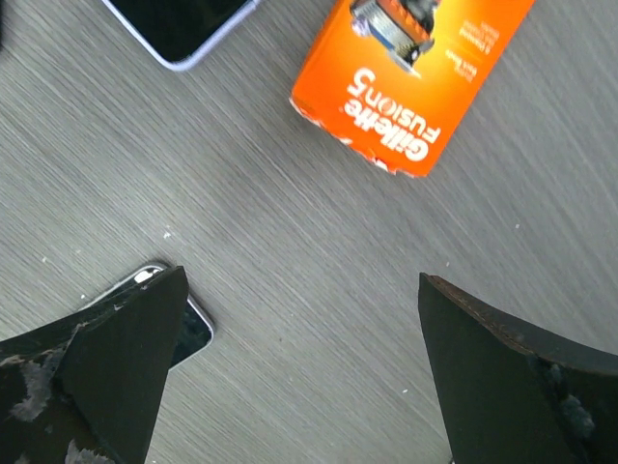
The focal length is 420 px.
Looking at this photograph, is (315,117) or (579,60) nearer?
(315,117)

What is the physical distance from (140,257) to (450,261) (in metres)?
0.22

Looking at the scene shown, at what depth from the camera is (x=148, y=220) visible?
27.8cm

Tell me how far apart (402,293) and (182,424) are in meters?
0.20

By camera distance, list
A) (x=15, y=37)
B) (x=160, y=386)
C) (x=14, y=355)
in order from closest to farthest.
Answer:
(x=14, y=355), (x=160, y=386), (x=15, y=37)

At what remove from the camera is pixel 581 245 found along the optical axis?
31.5cm

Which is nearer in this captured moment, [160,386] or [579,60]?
[160,386]

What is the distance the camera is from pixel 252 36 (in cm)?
25.7

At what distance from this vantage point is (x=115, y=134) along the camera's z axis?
26.3 cm

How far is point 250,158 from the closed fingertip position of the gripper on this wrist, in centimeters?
14.6

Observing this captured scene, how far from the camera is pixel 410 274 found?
307 mm

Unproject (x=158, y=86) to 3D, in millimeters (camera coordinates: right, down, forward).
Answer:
(-93, -90, 258)

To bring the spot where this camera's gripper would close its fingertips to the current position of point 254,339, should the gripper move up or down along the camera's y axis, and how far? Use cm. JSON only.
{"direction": "down", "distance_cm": 6.2}

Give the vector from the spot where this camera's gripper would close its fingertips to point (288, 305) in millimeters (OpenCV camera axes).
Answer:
(-12, 36, 154)

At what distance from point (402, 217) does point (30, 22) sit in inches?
10.29

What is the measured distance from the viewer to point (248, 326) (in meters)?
0.30

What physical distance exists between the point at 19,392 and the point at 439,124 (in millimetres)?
248

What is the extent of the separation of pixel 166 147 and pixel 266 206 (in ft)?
0.25

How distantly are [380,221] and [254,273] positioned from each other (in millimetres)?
96

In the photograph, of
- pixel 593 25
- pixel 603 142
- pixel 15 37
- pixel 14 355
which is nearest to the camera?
pixel 14 355

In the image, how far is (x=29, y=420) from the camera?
68mm

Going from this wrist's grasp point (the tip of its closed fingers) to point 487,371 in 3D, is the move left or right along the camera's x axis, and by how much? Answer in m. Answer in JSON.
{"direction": "right", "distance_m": 0.043}

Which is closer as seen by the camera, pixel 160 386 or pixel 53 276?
pixel 160 386

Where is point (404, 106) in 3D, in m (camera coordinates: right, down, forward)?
(0.058, -0.077, 0.255)

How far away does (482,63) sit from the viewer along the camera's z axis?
0.25 m

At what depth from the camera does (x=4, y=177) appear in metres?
0.26

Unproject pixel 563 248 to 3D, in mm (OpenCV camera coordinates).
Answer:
(193, 13, 314)
